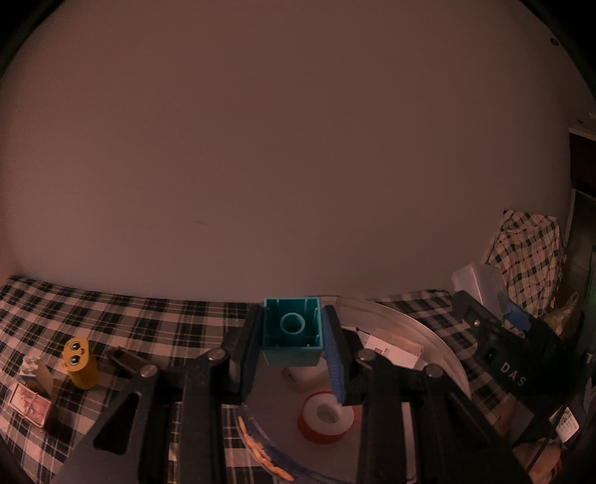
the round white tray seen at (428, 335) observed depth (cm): 26.0
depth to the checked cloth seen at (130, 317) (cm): 28.0
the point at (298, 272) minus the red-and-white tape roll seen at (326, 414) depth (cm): 21.4
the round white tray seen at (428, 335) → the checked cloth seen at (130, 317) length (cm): 43.9
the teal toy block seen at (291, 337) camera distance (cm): 11.6
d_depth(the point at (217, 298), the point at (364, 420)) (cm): 32.4
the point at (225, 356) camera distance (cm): 7.5
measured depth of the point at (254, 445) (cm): 13.6
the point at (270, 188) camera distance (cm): 32.6
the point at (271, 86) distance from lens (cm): 26.0
